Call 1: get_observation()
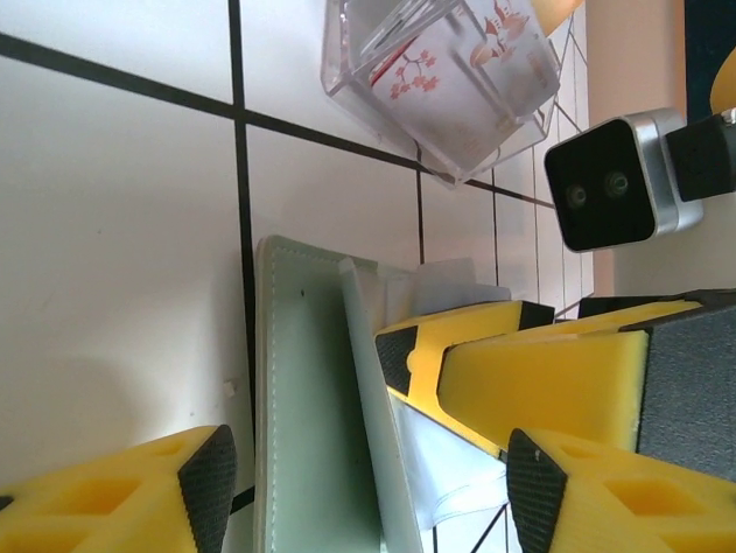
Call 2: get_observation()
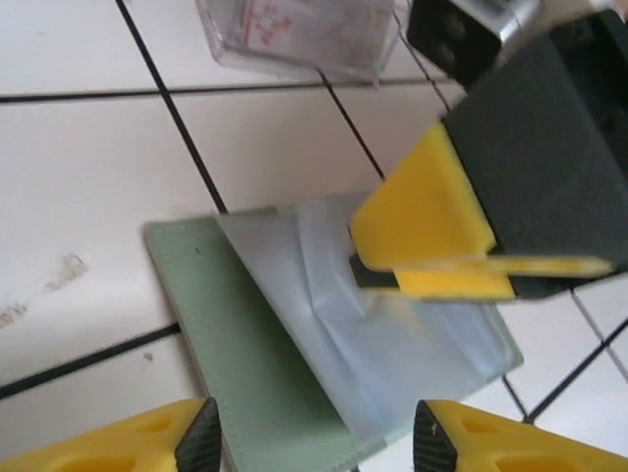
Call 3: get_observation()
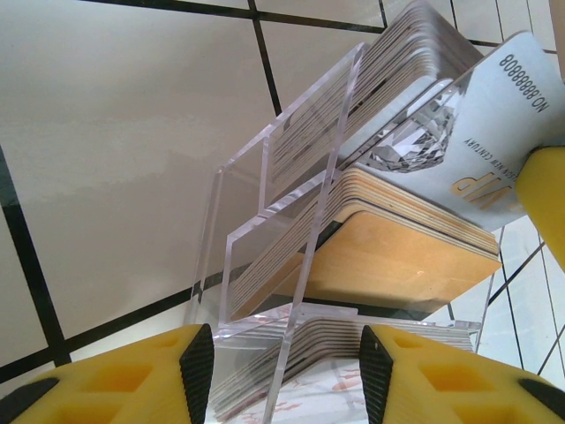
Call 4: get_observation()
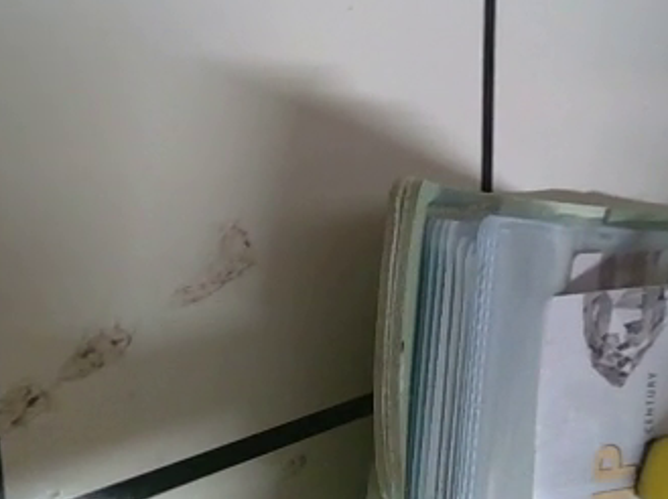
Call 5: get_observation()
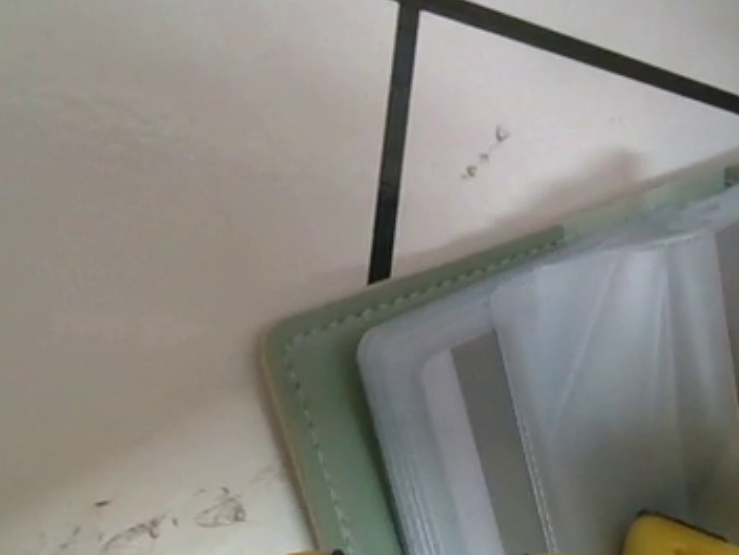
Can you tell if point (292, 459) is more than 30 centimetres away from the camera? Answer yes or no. No
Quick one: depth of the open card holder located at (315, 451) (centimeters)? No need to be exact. Around 12 centimetres
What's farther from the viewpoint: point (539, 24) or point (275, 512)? Point (539, 24)
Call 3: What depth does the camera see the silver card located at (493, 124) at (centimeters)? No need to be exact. Around 9 centimetres
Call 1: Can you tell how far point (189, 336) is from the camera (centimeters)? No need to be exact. Around 11 centimetres
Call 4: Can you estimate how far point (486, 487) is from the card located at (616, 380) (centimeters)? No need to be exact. Around 5 centimetres
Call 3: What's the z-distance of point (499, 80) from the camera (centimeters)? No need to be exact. Around 8 centimetres
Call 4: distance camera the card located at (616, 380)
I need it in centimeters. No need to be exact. Around 18 centimetres
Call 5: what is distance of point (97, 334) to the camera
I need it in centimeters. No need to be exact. Around 11 centimetres
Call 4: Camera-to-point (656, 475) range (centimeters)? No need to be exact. Around 18 centimetres
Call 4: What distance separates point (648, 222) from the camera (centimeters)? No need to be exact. Around 19 centimetres
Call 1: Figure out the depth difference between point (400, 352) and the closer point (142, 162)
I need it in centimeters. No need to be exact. Around 6 centimetres
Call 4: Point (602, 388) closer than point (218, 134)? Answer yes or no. No
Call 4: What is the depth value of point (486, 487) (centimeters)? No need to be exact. Around 15 centimetres
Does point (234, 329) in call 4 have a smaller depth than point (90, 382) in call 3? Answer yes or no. No
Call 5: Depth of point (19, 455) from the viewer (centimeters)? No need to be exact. Around 11 centimetres
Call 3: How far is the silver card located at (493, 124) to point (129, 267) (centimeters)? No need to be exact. Around 11 centimetres
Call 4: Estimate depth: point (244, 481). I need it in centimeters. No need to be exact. Around 13 centimetres
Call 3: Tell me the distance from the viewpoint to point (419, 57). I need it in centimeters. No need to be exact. Around 8 centimetres
